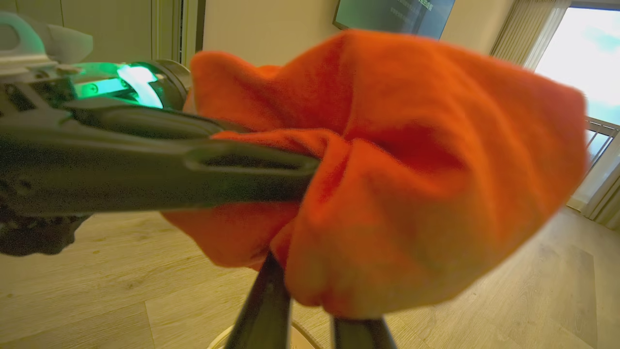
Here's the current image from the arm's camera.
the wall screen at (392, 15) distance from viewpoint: 163.8 centimetres
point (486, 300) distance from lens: 89.7 centimetres
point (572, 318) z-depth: 92.0 centimetres
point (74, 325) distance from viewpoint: 49.7 centimetres
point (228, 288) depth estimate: 67.3 centimetres
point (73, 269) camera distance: 61.4 centimetres
